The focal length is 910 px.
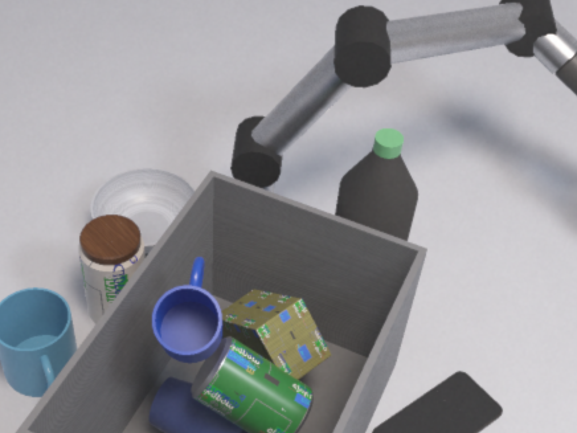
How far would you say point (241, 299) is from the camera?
1.101 meters

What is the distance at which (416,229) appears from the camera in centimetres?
129.6

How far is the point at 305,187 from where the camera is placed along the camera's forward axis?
1.340 meters

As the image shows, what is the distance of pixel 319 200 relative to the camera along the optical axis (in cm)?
132.3

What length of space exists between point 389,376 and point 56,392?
0.444 m

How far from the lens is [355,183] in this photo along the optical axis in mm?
986

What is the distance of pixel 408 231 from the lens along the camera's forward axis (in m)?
1.024

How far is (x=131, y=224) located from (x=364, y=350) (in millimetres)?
326

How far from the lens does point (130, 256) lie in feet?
3.447

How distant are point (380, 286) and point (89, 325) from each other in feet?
1.241

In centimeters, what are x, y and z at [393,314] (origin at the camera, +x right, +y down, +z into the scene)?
(10.5, 9.8, 91.0)

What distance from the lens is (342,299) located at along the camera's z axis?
1080 millimetres

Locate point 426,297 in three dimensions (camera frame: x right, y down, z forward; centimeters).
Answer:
(18.3, 10.7, 121.3)
